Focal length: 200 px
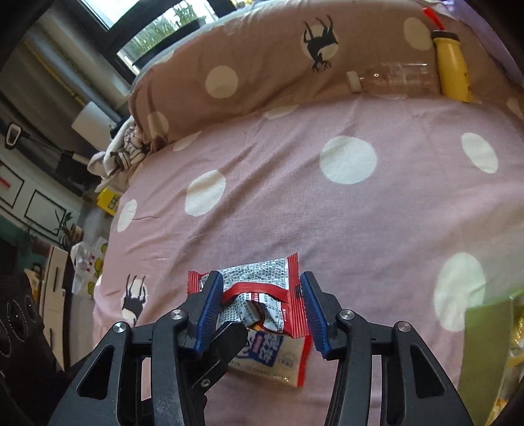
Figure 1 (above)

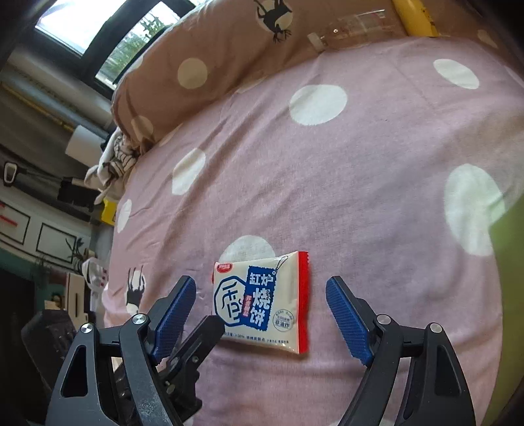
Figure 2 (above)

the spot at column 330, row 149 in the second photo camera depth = 166mm
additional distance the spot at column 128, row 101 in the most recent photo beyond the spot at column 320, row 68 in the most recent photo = 135mm
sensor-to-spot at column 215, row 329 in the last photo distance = 129mm
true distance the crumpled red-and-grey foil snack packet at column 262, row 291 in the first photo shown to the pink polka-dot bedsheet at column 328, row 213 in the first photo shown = 116mm
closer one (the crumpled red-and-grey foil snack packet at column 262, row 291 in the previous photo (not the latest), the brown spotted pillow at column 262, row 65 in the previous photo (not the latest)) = The crumpled red-and-grey foil snack packet
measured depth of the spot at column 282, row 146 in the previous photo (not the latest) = 254mm
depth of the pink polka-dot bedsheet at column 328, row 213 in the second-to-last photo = 195mm
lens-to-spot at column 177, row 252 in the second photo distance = 226mm
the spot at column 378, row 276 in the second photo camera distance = 116mm
